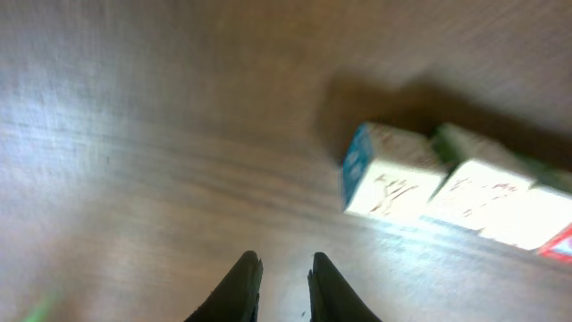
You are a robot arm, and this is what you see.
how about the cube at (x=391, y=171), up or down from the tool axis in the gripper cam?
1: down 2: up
2
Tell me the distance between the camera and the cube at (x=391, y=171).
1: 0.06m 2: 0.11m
2
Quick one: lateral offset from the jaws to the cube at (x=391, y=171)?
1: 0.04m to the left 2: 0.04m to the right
2
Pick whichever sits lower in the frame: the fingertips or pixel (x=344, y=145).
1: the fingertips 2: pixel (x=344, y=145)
1
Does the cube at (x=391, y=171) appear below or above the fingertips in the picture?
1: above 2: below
1
